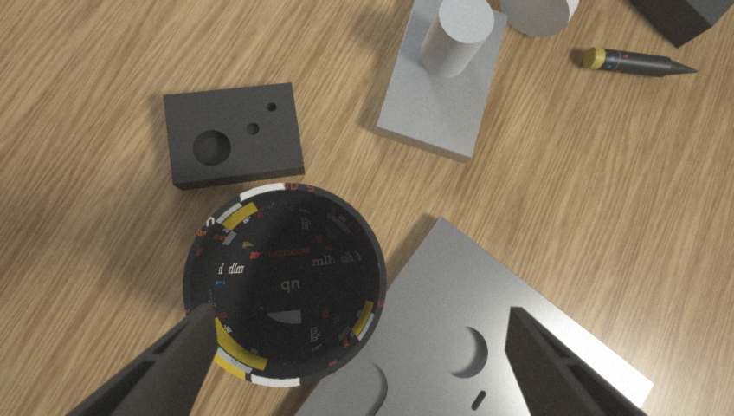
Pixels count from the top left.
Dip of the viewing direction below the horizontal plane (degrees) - 79°
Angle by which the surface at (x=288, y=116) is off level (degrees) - 0°
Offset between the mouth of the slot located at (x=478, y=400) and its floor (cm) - 0.8 centimeters
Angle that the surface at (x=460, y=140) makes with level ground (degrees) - 0°
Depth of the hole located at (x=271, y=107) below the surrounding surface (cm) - 0.6 centimeters
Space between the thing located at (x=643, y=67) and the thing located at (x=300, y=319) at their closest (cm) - 21.5 centimeters
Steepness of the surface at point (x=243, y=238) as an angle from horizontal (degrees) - 75°
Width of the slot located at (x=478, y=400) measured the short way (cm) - 0.4 centimeters
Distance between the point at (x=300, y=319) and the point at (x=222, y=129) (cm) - 12.3 centimeters
